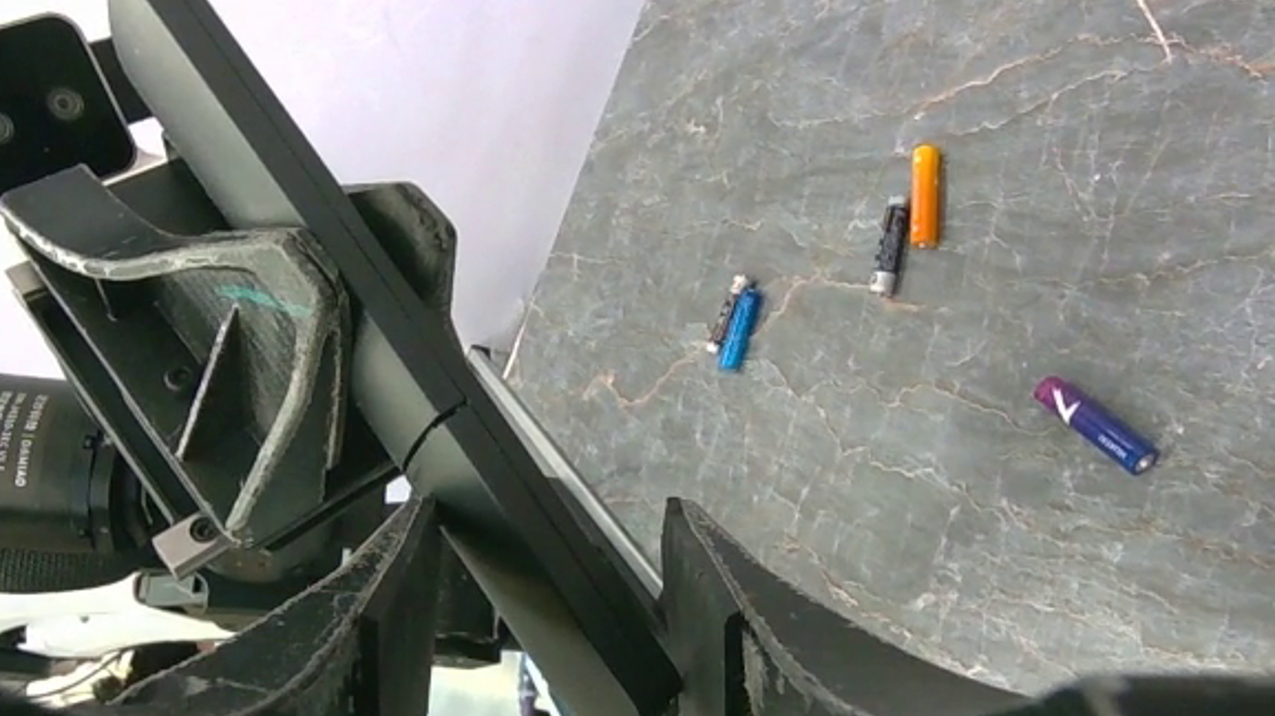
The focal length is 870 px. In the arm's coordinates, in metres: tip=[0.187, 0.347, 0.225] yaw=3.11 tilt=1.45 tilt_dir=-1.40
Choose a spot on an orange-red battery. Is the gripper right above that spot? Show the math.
Orange-red battery: pixel (924, 158)
Going straight down, the gripper lands at: (1180, 636)
Error right in the image: about -0.033 m
Error up in the image: about 0.201 m
Image right, in the arm's axes = (cos(yaw), sin(yaw)) = (cos(3.11), sin(3.11)) = (-1.000, 0.032)
Image up, in the arm's axes = (-sin(yaw), cos(yaw)) = (-0.032, -1.000)
Move = error right * image right + error up * image up = -0.033 * (-1.000, 0.032) + 0.201 * (-0.032, -1.000) = (0.027, -0.202) m
Goal = tip + move = (0.187, 0.347) + (0.027, -0.202) = (0.214, 0.145) m
Distance to move = sqrt(0.027^2 + (-0.202)^2) = 0.204 m
Lined up (within 0.02 m)? 0.204 >= 0.02, so no
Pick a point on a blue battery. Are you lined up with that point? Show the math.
Blue battery: pixel (1057, 392)
Going straight down, the gripper lands at: (1180, 636)
Error right in the image: about -0.011 m
Error up in the image: about 0.083 m
Image right, in the arm's axes = (cos(yaw), sin(yaw)) = (cos(3.11), sin(3.11)) = (-1.000, 0.032)
Image up, in the arm's axes = (-sin(yaw), cos(yaw)) = (-0.032, -1.000)
Move = error right * image right + error up * image up = -0.011 * (-1.000, 0.032) + 0.083 * (-0.032, -1.000) = (0.008, -0.083) m
Goal = tip + move = (0.187, 0.347) + (0.008, -0.083) = (0.195, 0.264) m
Distance to move = sqrt(0.008^2 + (-0.083)^2) = 0.083 m
Lined up (within 0.02 m)? 0.083 >= 0.02, so no
